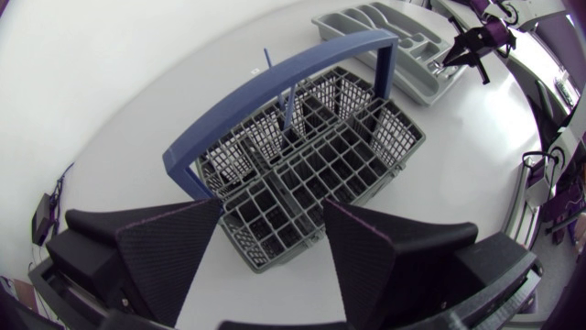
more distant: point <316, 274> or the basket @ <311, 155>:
point <316, 274>
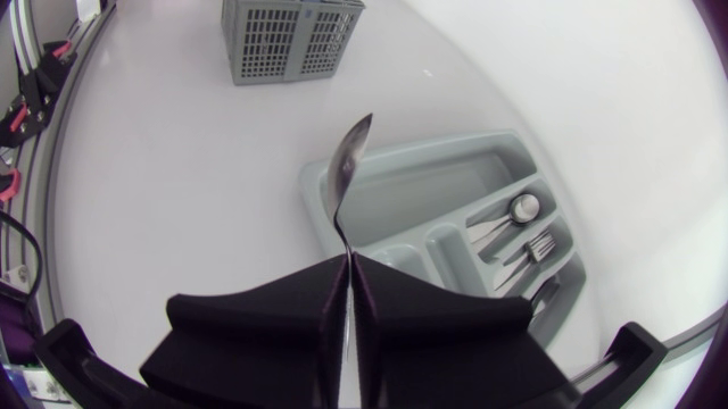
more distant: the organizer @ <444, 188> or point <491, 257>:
the organizer @ <444, 188>
